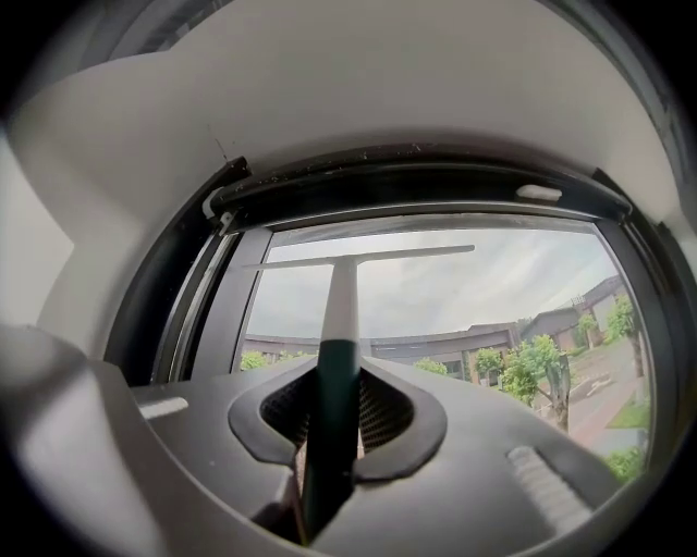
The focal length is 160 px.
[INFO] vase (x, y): Not in frame.
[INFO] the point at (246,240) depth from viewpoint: 20.1 cm.
